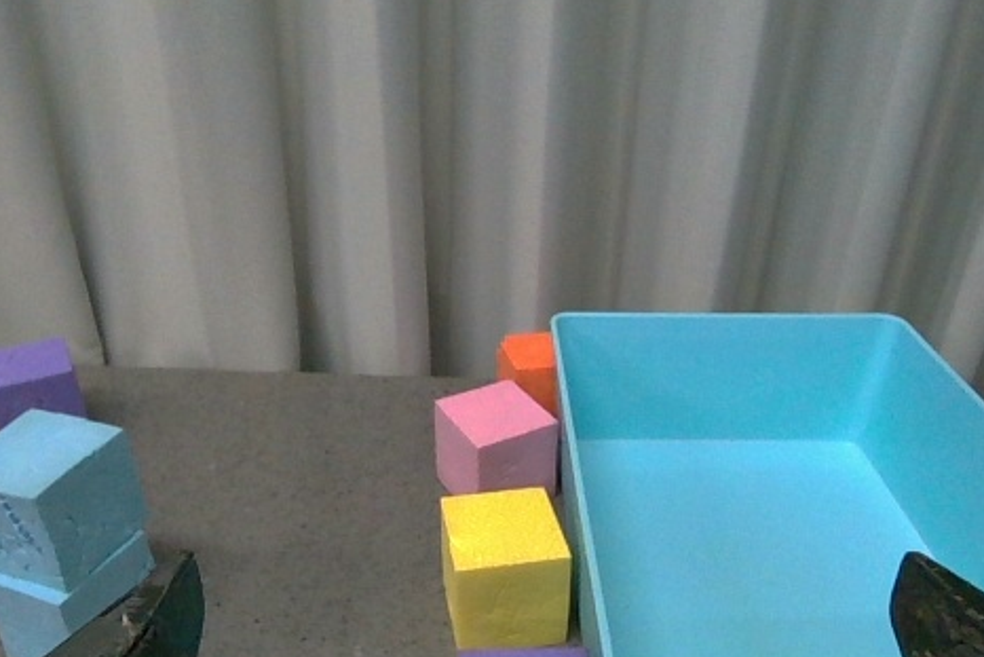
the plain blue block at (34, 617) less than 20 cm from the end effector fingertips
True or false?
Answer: False
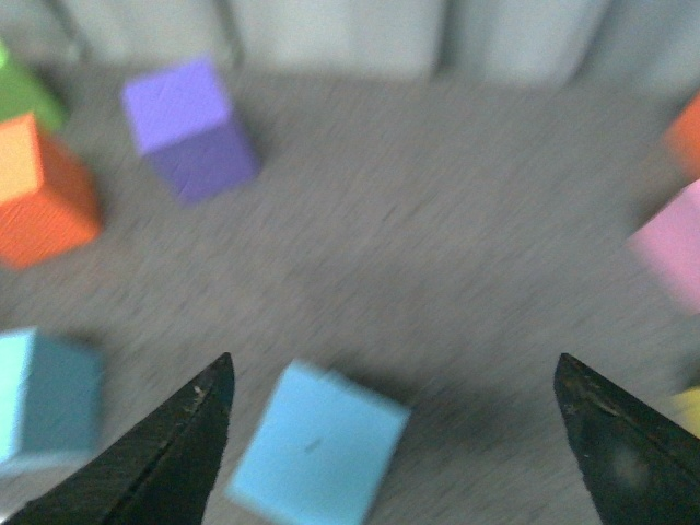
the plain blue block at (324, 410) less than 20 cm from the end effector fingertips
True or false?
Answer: True
